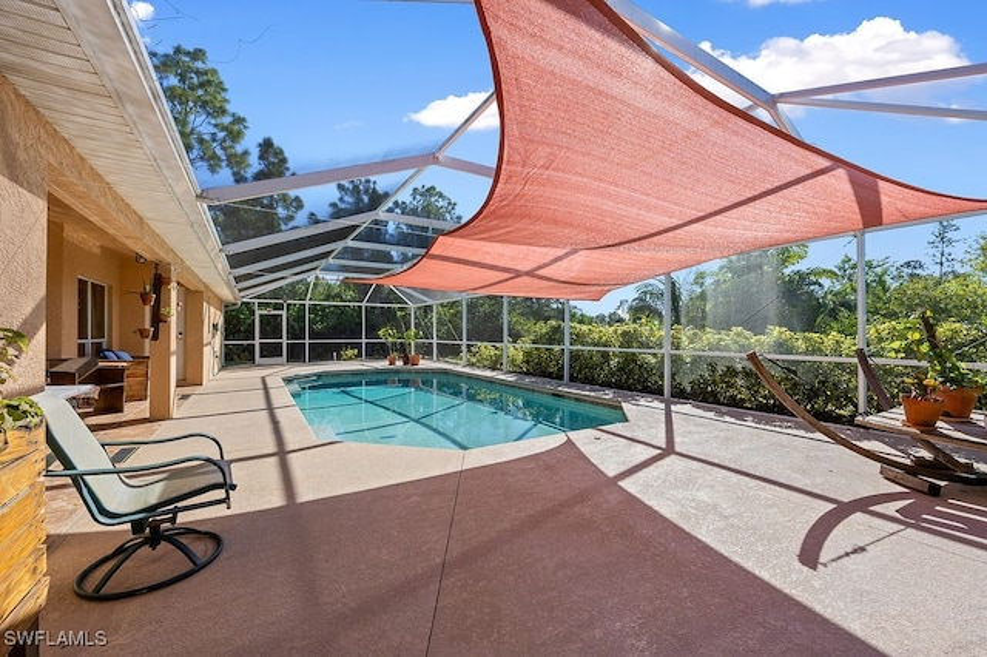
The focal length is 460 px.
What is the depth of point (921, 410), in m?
3.545
